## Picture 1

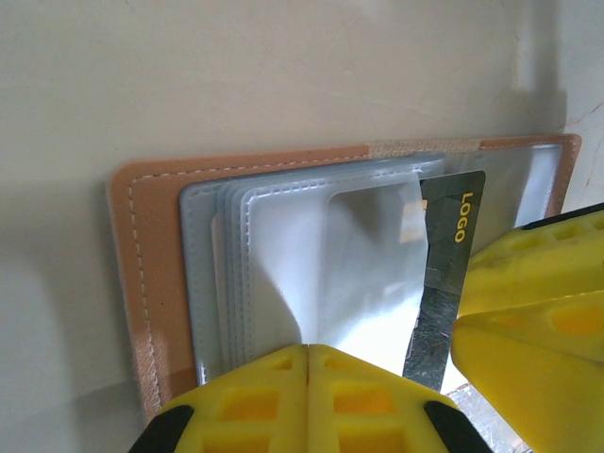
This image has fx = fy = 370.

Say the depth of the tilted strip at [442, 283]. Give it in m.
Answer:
Approximately 0.111 m.
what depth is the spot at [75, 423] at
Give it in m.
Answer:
Approximately 0.083 m.
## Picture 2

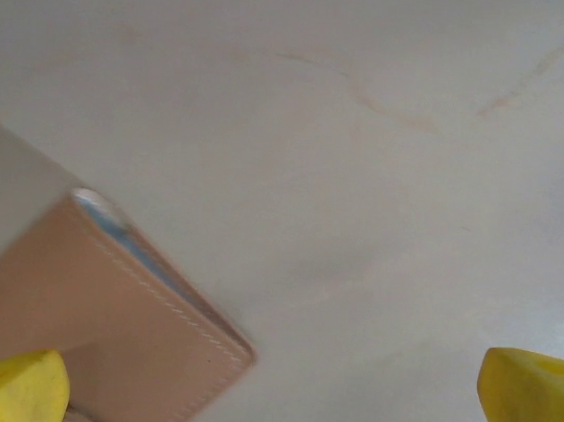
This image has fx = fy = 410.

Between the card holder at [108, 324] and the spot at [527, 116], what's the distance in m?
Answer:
Approximately 0.141 m.
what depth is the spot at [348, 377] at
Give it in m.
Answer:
Approximately 0.145 m.
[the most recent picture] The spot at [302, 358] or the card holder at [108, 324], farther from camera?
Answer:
The spot at [302, 358].
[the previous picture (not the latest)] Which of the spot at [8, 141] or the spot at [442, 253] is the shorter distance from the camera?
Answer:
The spot at [8, 141].
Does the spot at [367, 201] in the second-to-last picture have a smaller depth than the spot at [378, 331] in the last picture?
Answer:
Yes.
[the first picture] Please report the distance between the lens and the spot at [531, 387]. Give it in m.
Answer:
Approximately 0.080 m.
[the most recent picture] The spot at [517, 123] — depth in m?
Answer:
Approximately 0.133 m.
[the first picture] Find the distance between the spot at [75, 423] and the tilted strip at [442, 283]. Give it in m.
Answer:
Approximately 0.101 m.
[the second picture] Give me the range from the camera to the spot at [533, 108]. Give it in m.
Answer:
Approximately 0.133 m.
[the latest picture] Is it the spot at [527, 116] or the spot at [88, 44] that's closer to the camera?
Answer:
The spot at [88, 44].
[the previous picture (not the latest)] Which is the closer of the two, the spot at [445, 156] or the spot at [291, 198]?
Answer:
The spot at [291, 198].
